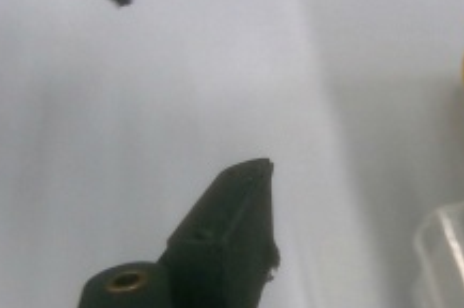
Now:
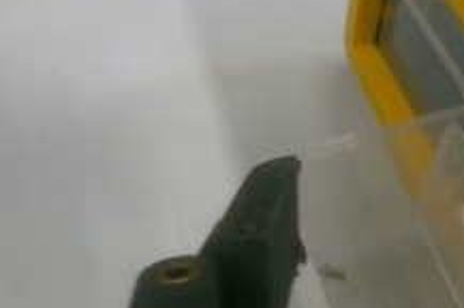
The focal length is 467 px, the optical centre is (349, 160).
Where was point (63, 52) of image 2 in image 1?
[189, 45]
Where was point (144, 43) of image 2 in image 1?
[265, 44]
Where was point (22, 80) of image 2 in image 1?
[152, 69]
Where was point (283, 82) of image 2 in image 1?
[397, 98]
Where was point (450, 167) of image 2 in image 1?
out of view
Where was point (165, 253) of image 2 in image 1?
hidden
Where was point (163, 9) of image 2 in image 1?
[283, 10]
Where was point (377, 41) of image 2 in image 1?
out of view
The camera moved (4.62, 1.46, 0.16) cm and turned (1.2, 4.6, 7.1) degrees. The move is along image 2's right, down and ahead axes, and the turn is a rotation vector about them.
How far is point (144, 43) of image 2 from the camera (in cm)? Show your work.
Match in image 1: (265, 44)
Lens distortion: small
Corrected for the turn = (265, 44) rotated by (-1.2, -4.6, -7.1) degrees = (213, 66)
Disparity in x = 213 − 144 = 69 px
Pixels from centre = 213 − 349 = -136 px
Depth = (focal length × move right − pixels from centre × move ahead) ÷ disparity = (467 × 4.62 − (-136) × 0.16) ÷ 69 = (2157.54 − (-21.76)) ÷ 69 = 2179.3 ÷ 69 = 31.6 cm
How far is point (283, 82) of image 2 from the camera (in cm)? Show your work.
Match in image 1: (397, 98)
Lens distortion: small
Corrected for the turn = (397, 98) rotated by (-1.2, -4.6, -7.1) degrees = (352, 105)
Disparity in x = 352 − 283 = 69 px
Pixels from centre = 352 − 349 = 3 px
Depth = (focal length × move right − pixels from centre × move ahead) ÷ disparity = (467 × 4.62 − 3 × 0.16) ÷ 69 = (2157.54 − 0.48) ÷ 69 = 2157.06 ÷ 69 = 31.3 cm
